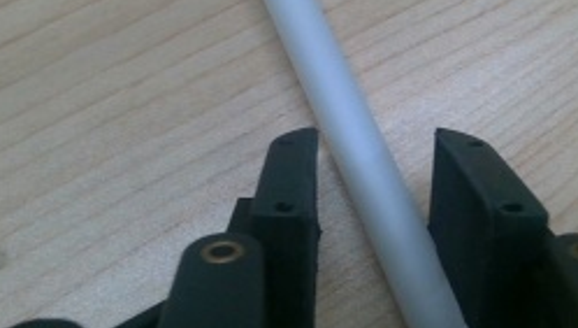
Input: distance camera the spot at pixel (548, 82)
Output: 12.2 centimeters
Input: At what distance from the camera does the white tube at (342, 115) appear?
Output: 11.5 centimeters
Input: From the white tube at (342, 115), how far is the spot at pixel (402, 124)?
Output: 1.6 centimeters
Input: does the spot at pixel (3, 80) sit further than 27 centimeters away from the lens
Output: no
